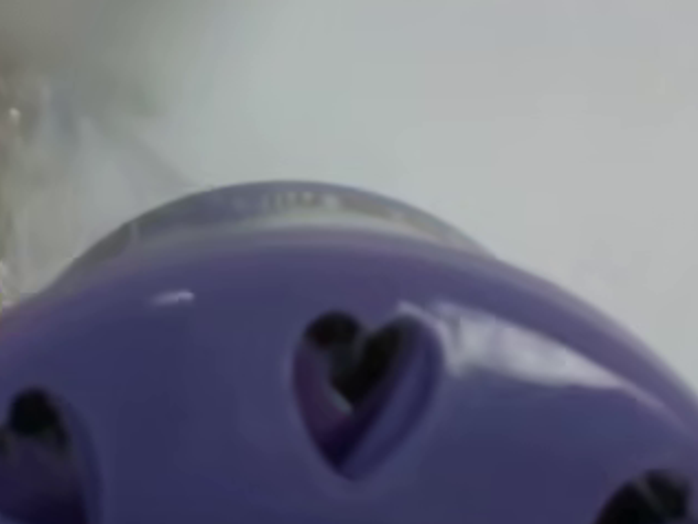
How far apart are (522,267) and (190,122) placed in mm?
70

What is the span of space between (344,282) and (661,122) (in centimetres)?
18.6

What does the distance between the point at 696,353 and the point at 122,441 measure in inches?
8.19

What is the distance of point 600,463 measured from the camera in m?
0.09

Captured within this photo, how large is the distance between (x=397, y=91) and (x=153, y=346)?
0.547 ft

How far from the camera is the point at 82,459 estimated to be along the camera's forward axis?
84mm

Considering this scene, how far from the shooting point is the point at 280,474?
8.4 centimetres

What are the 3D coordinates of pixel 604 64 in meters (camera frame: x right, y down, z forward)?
(0.046, -0.036, 0.252)

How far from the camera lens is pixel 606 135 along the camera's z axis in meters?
0.26

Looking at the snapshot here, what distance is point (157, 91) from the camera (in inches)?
9.17

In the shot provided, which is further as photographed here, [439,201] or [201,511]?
[439,201]

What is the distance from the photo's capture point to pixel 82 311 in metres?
0.08

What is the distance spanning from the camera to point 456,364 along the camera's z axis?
0.280 feet

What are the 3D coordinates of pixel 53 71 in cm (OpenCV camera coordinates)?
(-5.1, -3.3, 22.8)

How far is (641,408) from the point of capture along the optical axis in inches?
3.43

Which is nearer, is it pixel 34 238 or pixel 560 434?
pixel 560 434

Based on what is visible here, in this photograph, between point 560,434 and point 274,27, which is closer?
point 560,434

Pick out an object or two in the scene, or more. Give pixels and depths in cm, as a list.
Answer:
- lid (302, 516): 8.5 cm
